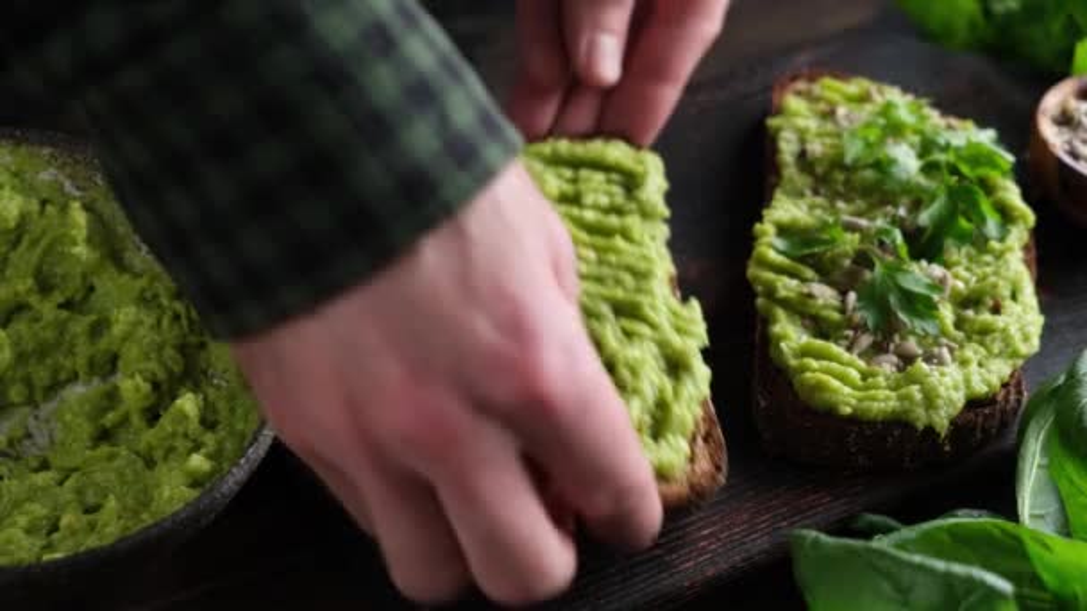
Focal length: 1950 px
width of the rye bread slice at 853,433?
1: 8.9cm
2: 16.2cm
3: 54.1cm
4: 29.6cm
1
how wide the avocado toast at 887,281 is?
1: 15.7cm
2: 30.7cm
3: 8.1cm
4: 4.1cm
3
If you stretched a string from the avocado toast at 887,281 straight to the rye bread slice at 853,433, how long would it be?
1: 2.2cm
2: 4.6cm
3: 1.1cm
2
